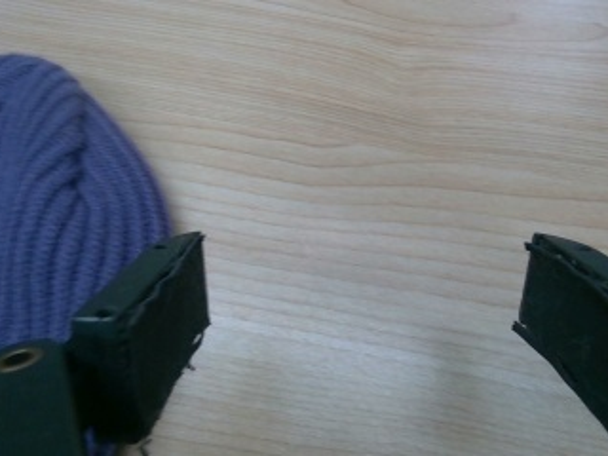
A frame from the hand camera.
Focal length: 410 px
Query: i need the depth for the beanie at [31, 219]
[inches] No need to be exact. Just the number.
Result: 5
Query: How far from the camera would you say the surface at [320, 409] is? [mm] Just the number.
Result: 123
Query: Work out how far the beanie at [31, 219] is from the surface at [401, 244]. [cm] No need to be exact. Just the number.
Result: 12
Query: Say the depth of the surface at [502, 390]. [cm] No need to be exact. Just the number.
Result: 12
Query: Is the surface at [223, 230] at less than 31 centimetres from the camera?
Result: yes
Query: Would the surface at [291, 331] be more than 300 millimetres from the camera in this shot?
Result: no
